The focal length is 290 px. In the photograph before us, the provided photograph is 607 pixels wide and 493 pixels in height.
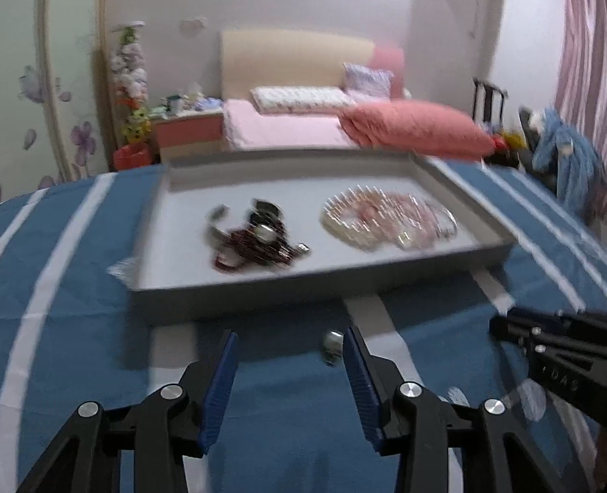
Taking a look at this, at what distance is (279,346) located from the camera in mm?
170

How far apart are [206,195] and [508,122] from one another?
309.1 centimetres

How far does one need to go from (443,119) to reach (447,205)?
46.15 inches

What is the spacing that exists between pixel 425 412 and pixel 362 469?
0.086 meters

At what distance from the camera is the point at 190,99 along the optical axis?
69.20 inches

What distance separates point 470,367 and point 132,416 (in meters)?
0.196

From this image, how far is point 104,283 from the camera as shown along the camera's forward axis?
0.192 metres

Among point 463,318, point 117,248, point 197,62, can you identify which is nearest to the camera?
point 463,318

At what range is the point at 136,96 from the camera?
61.52 inches

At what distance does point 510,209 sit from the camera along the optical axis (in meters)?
0.366

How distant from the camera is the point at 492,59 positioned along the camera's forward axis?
2130mm

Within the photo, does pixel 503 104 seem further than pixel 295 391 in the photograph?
Yes

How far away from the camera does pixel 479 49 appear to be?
213.0 centimetres

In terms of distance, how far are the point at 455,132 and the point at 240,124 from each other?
113.9cm

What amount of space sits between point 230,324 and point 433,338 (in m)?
0.139

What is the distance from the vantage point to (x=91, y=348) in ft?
0.482

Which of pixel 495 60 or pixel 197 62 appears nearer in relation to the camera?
pixel 197 62

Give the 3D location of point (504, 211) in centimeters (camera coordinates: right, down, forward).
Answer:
(29.8, -5.5, 35.6)

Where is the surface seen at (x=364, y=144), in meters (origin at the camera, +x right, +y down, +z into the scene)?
(0.303, -0.503, 1.351)

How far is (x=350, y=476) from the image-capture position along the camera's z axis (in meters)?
0.110

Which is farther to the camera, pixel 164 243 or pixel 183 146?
pixel 183 146

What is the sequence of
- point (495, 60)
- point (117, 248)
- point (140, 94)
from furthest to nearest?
point (495, 60) > point (140, 94) > point (117, 248)

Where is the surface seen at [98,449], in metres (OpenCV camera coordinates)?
(-0.050, 0.050, 0.045)
